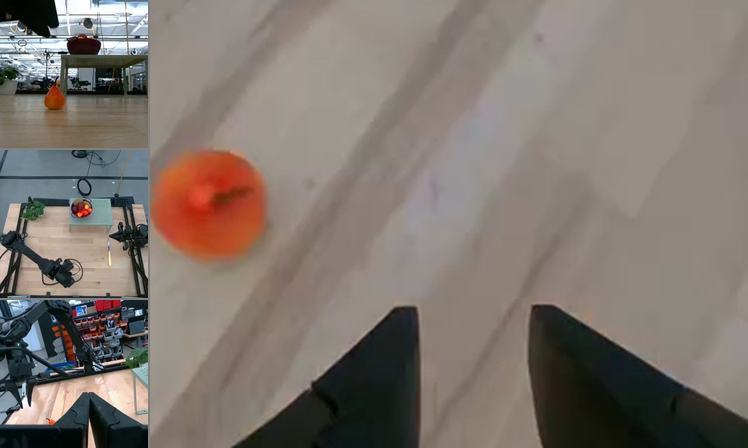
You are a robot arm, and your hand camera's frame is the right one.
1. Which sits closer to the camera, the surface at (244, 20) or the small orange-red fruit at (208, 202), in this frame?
The small orange-red fruit at (208, 202)
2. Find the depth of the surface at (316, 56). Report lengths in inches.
8.1 in
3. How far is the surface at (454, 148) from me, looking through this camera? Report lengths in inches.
8.4 in
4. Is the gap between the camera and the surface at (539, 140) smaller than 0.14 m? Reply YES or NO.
NO
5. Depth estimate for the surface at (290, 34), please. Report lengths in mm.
204 mm
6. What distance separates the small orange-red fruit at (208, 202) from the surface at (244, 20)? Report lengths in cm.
6.7 cm
